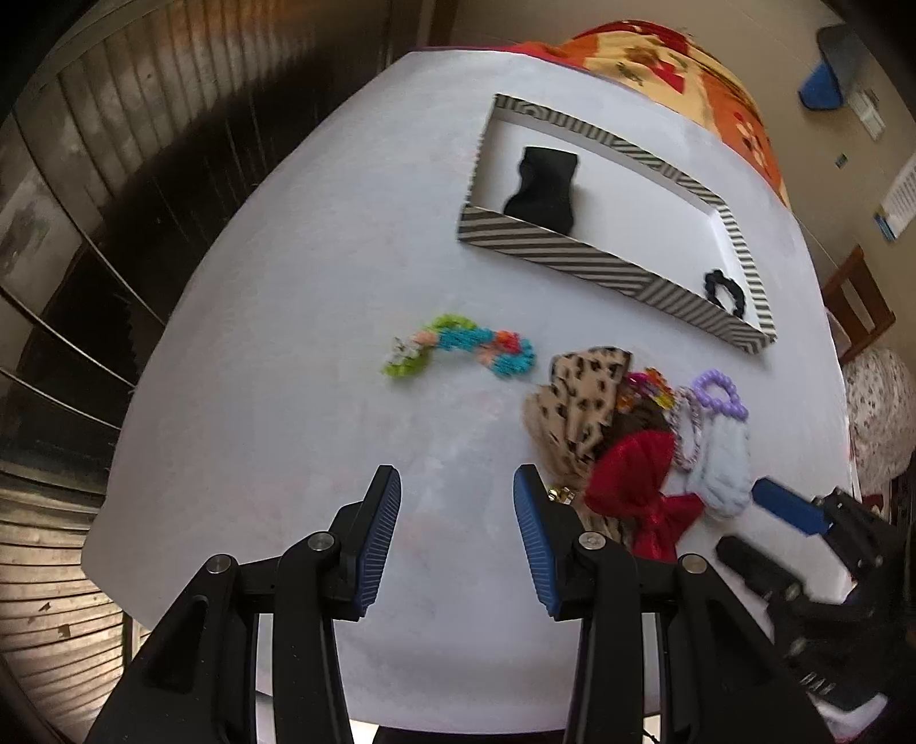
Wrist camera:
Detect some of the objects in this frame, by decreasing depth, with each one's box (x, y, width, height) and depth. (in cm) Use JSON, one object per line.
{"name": "black hair tie", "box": [704, 269, 41, 50], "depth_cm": 28.0}
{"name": "striped box", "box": [457, 94, 320, 260], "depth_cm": 22.2}
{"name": "colorful beaded bracelet", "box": [382, 315, 153, 62], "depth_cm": 21.0}
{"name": "colorful beaded bracelet", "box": [627, 367, 48, 43], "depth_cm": 20.6}
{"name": "brown scrunchie", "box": [593, 397, 79, 65], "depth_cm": 20.3}
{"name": "purple beaded bracelet", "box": [692, 369, 56, 52], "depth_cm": 20.3}
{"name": "white scrunchie", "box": [686, 412, 67, 107], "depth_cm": 18.1}
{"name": "red bow", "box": [585, 430, 119, 133], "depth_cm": 16.5}

